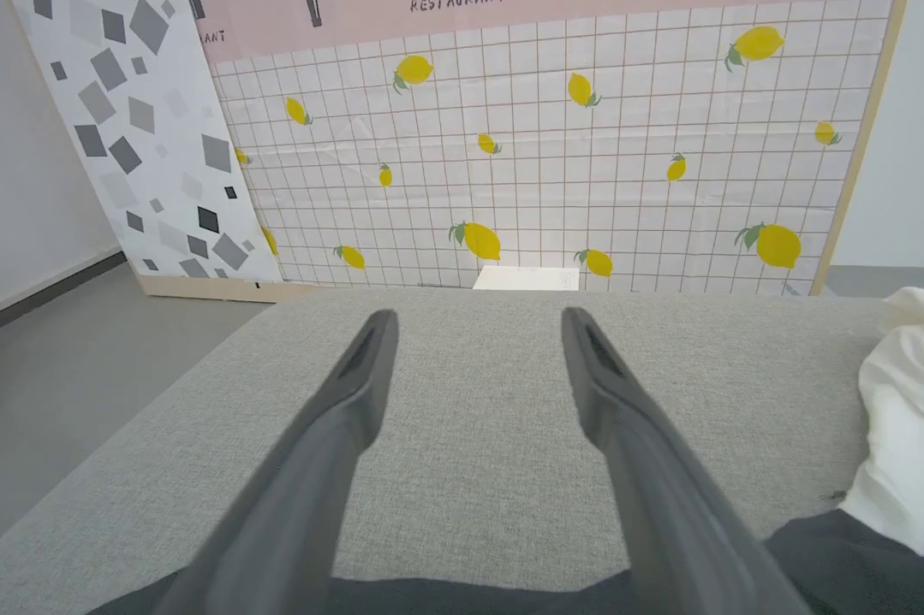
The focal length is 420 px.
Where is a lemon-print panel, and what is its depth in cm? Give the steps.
Position in the image: (562, 170)
Edges: (247, 183), (855, 143)
Span in pixels = sqrt((855 - 247)**2 + (183 - 143)**2) = 609 px
Actual span ~ 127.2 cm
Distance = focal length * actual span / span in pixels = 420 * 127.2 / 609 = 87.7 cm
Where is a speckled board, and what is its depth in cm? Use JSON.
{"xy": [141, 129], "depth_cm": 104.5}
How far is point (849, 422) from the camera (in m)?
0.240
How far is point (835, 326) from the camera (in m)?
0.326
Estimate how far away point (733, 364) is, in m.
0.297
